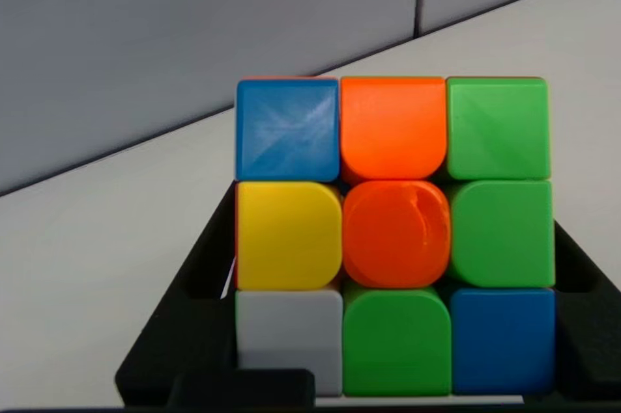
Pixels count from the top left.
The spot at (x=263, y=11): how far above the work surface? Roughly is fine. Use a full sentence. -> Relative to the work surface, the height of the spot at (x=263, y=11) is 61 millimeters.
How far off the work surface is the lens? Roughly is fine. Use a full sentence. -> The lens's height over the work surface is 213 millimeters.
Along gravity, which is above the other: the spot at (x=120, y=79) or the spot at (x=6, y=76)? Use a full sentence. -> Of the spot at (x=120, y=79) and the spot at (x=6, y=76), the spot at (x=6, y=76) is higher.
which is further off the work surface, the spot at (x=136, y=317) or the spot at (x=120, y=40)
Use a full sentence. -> Of the spot at (x=136, y=317) and the spot at (x=120, y=40), the spot at (x=120, y=40) is higher.
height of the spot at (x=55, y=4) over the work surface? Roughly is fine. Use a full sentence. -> The spot at (x=55, y=4) is 102 millimeters above the work surface.
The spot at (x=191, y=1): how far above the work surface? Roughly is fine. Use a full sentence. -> The spot at (x=191, y=1) is 81 millimeters above the work surface.
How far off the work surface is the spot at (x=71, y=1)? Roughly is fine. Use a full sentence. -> Relative to the work surface, the height of the spot at (x=71, y=1) is 101 millimeters.
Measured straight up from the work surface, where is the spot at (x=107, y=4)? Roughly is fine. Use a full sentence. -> The spot at (x=107, y=4) is 94 millimeters above the work surface.
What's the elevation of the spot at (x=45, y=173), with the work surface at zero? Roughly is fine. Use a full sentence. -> Measured up from the work surface, the spot at (x=45, y=173) is at 0 millimeters.
